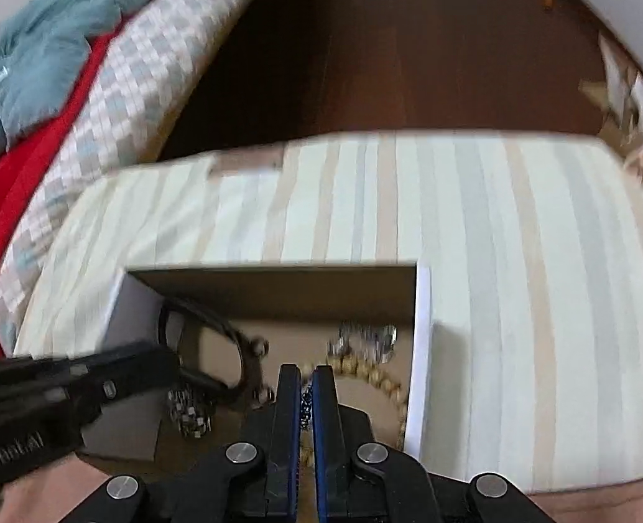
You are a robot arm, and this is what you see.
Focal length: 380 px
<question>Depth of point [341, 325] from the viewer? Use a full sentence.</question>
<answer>The camera depth at point [341, 325] is 22.9 cm.</answer>
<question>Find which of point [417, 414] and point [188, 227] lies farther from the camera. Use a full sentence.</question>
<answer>Between point [417, 414] and point [188, 227], the object deeper in the scene is point [188, 227].</answer>
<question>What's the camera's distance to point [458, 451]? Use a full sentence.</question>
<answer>The camera sees point [458, 451] at a depth of 17.7 cm.</answer>
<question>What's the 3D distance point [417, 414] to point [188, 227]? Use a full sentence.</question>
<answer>Point [188, 227] lies at a distance from point [417, 414] of about 24.8 cm.</answer>
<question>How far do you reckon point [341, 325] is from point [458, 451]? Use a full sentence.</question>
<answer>Going straight from point [341, 325] to point [458, 451] covers 10.1 cm.</answer>
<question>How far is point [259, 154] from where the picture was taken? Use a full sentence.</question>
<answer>The distance between the lens and point [259, 154] is 32.6 cm.</answer>
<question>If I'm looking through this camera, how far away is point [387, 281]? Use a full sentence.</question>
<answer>The distance between the lens and point [387, 281] is 17.8 cm.</answer>
